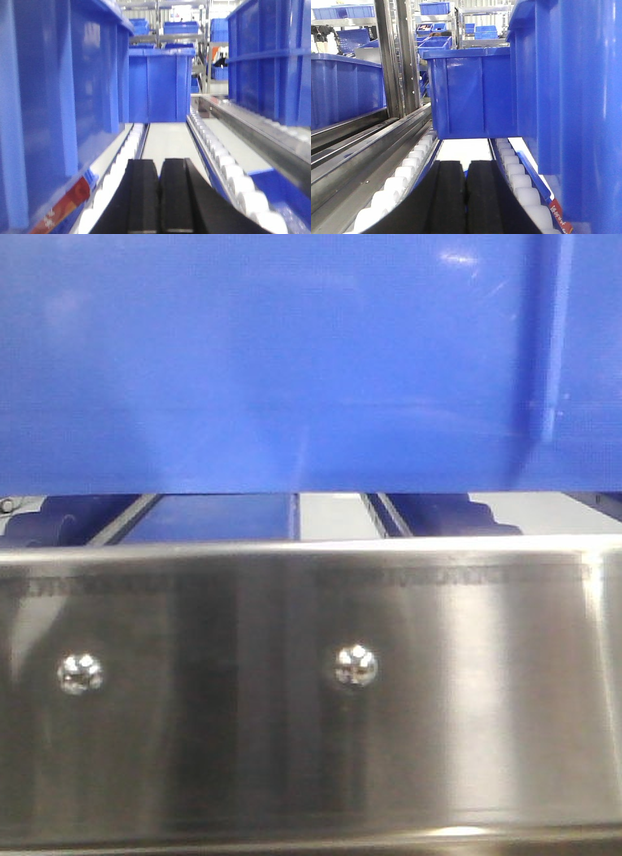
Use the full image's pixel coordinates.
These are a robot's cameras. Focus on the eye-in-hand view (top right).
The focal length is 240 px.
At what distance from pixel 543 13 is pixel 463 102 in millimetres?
277

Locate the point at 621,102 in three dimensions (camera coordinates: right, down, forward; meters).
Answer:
(0.075, -0.007, 0.119)

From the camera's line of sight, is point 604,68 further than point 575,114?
No

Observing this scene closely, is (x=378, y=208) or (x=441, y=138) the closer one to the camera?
(x=378, y=208)

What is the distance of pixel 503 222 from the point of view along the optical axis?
7.0 cm

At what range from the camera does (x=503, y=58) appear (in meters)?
0.441

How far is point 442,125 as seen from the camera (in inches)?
20.46

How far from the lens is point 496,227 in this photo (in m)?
0.068

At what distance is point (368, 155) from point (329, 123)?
0.836 feet

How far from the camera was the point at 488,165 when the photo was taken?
103 mm

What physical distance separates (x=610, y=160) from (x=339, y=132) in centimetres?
55.5

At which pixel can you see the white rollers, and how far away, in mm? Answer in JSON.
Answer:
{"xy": [404, 173], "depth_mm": 397}

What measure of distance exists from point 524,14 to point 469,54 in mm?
198

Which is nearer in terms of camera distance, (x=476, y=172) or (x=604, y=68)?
(x=476, y=172)

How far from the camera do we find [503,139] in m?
0.580

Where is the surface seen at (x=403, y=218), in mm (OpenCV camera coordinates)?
(-18, 29, 71)

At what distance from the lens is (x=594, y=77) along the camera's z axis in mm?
139

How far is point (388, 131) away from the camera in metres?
0.513
